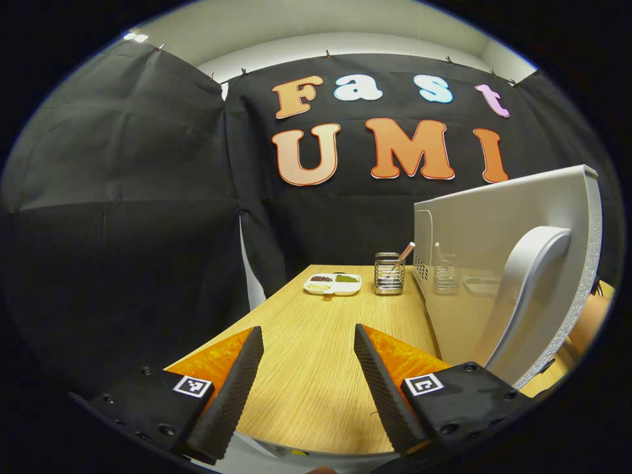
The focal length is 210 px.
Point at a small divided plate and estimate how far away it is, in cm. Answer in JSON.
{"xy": [343, 288], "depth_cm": 54.3}
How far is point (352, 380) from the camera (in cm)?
20.6
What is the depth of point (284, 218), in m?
0.977
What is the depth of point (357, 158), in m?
0.801
